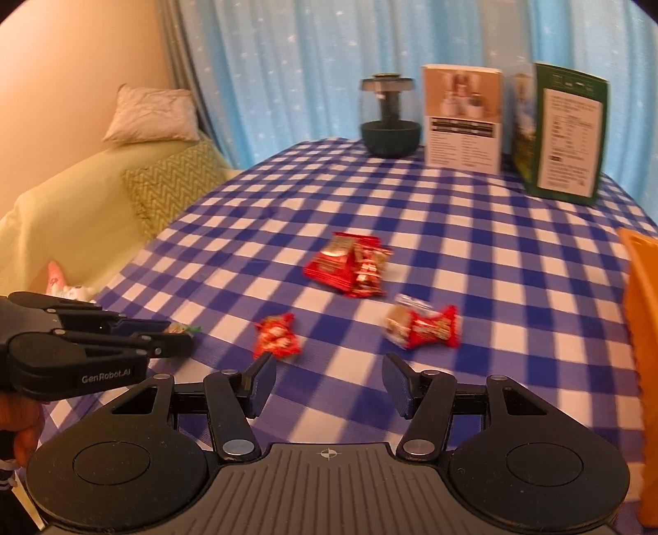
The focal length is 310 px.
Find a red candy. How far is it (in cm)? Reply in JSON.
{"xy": [277, 338], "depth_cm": 21.6}
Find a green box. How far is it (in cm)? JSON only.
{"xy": [560, 119], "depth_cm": 28.1}
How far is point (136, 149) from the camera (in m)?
1.014
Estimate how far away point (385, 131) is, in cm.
50.8
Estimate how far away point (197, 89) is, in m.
1.144
